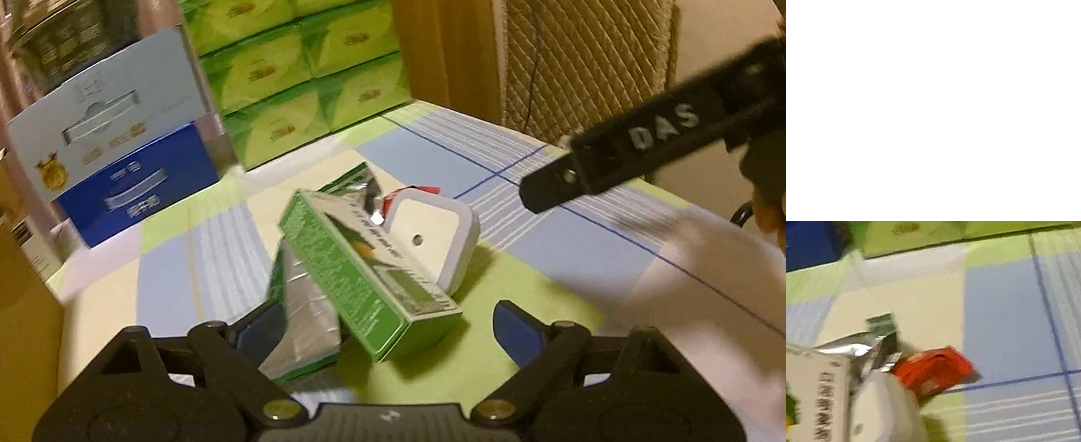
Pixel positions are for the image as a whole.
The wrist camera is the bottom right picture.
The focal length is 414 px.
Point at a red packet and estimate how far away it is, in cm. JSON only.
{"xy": [935, 370], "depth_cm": 30.3}
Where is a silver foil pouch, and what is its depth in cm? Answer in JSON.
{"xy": [857, 354], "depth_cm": 29.3}
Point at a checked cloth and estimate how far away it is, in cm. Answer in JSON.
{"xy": [1023, 321], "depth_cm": 35.3}
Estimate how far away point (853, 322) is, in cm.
40.1
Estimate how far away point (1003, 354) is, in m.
0.328
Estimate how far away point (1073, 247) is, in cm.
43.2
